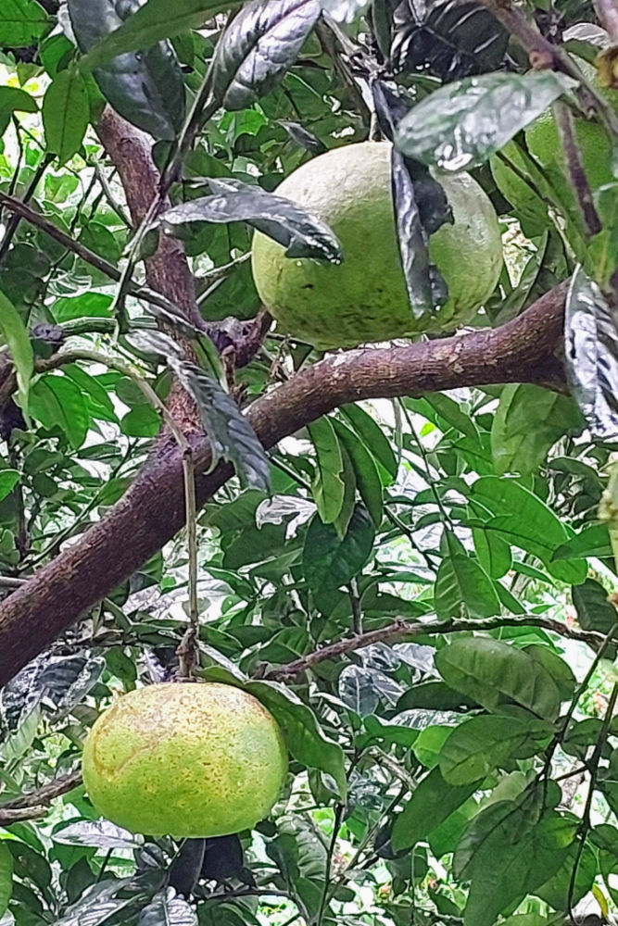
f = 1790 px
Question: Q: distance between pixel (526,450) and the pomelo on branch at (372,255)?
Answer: 37.2 cm

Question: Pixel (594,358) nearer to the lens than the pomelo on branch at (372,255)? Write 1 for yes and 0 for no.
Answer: 1

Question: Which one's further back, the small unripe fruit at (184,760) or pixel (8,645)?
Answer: pixel (8,645)

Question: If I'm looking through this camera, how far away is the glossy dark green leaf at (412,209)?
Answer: 101.0 cm

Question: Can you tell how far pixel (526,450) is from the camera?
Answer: 143.4 cm

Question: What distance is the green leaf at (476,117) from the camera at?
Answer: 80.8 cm

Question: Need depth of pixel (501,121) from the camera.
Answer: 79.7 cm

